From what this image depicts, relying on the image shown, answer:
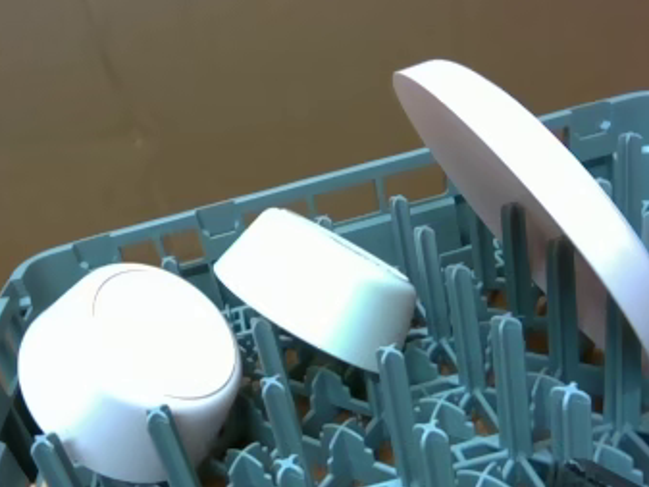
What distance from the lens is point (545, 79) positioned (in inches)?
23.57

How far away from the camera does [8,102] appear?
0.561m

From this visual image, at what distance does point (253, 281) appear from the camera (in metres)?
0.319

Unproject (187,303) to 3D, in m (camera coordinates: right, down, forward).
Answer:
(-0.076, 0.033, 0.337)

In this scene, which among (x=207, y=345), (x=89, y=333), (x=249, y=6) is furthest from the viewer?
(x=249, y=6)

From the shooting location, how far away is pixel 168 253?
46.4cm

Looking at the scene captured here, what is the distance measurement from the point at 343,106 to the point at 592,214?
14.84 inches

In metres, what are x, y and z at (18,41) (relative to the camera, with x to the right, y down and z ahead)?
(-0.278, -0.184, 0.542)

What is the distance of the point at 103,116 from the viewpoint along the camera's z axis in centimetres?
57.5

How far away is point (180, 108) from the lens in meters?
0.578

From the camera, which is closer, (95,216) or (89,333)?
(89,333)

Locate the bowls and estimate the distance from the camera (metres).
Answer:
(126,374), 0.280 metres

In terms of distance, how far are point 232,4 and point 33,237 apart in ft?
1.006

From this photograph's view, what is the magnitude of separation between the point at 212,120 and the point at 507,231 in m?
0.320

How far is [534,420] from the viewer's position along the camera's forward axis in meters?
0.330

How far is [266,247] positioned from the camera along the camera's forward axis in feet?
1.088

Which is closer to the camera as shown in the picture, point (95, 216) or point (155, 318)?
point (155, 318)
